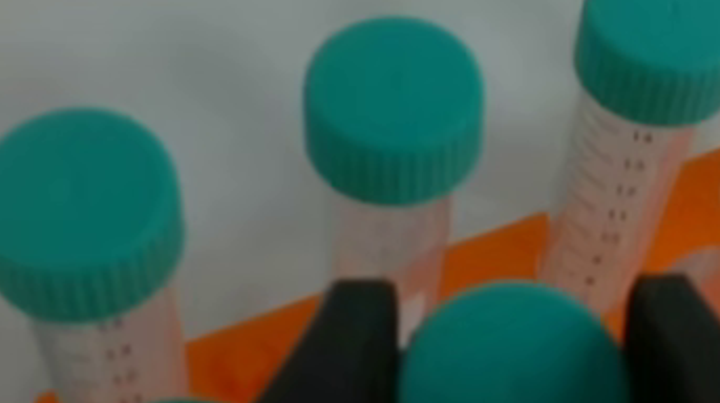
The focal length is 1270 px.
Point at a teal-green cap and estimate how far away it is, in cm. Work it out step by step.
Position in the image: (76, 200)
Edge pixels: (46, 117), (112, 316)
Size in the image = √((112 - 46)² + (316 - 117)²) = 210 px
Physical size ≈ 2.3 cm
Distance = focal length · physical size / size in the image = 1270 · 2.3 / 210 = 13.9 cm
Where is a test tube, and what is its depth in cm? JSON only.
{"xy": [660, 47], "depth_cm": 15.3}
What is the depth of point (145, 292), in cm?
13.6
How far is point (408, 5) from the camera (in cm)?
32.1
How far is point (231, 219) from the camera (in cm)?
27.4
